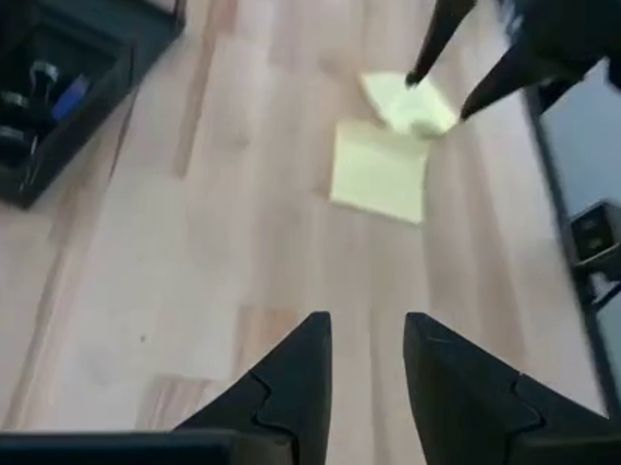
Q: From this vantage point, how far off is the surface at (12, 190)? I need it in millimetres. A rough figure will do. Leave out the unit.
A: 268
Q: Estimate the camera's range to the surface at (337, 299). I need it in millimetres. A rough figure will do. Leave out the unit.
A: 316
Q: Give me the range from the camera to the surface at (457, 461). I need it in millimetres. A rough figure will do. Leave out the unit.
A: 74
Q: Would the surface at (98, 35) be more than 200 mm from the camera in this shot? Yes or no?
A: yes
